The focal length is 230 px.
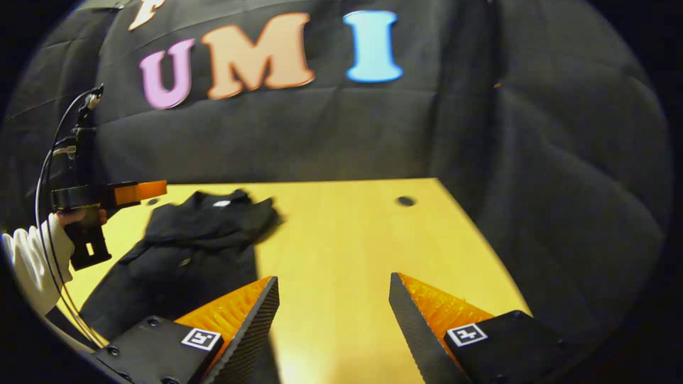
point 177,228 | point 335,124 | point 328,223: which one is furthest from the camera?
point 335,124

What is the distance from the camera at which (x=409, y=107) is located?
0.732m

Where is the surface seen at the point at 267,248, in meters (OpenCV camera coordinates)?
(-0.161, 0.139, 0.478)

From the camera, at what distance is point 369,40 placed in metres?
0.614

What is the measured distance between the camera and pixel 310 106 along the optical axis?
0.712 metres

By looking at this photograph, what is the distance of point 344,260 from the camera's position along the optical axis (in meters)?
0.459

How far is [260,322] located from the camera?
9.5cm

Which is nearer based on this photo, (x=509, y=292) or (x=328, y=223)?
(x=509, y=292)

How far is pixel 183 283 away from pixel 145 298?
0.302 ft

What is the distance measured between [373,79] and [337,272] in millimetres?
654

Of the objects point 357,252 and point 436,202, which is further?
point 436,202

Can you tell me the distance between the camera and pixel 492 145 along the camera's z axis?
0.855 meters

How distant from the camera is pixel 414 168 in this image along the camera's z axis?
84.9 centimetres

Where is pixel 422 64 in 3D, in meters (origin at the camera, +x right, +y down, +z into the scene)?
(0.281, -0.498, 0.659)

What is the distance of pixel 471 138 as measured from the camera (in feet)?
2.704

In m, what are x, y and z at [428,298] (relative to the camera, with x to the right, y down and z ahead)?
(0.046, 0.062, 0.104)

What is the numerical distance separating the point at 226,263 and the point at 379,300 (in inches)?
11.62

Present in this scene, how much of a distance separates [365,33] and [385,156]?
0.502 metres

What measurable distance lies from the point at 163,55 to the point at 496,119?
139.6 centimetres

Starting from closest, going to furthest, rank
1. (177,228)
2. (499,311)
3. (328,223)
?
(499,311)
(177,228)
(328,223)

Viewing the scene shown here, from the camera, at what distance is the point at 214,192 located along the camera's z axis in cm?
75.3

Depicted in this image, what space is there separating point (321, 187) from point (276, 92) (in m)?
0.391
